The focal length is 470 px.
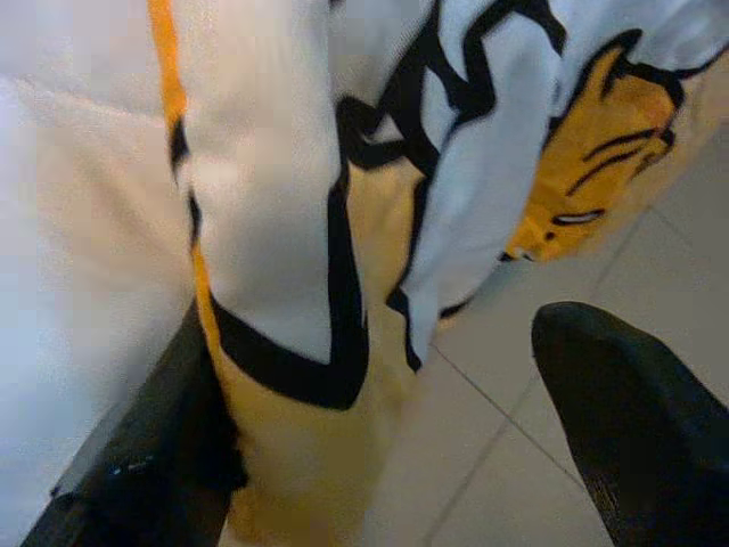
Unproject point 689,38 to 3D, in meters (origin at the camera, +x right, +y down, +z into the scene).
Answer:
(0.124, -0.091, 0.177)

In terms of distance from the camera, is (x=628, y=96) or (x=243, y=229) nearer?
(x=243, y=229)

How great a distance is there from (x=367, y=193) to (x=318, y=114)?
0.103 ft

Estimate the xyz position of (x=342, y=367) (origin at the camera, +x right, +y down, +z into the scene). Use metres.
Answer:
(-0.004, 0.014, 0.070)

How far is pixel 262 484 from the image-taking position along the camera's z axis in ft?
0.244

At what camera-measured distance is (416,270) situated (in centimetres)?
12.7

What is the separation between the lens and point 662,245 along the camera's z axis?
34.03 inches

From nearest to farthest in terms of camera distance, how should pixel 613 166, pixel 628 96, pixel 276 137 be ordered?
pixel 276 137, pixel 628 96, pixel 613 166

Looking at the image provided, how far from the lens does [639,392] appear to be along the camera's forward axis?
0.069m

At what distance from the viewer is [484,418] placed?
0.664m

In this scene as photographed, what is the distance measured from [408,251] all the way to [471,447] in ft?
1.990

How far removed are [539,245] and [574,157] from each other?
7.0 centimetres

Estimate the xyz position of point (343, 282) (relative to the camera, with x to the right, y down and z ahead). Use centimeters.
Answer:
(-0.3, 0.1, 6.6)

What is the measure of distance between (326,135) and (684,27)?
178 mm

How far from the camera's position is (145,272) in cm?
8.6

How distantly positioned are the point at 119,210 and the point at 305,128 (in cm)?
5.1

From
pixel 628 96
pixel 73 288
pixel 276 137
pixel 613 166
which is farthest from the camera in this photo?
pixel 613 166

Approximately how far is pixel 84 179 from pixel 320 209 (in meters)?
0.059

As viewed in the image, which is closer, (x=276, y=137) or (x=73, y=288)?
(x=276, y=137)

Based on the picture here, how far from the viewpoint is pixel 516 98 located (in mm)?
117

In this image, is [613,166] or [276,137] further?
[613,166]

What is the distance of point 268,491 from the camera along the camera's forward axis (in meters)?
0.075

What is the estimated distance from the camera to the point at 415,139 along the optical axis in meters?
0.100
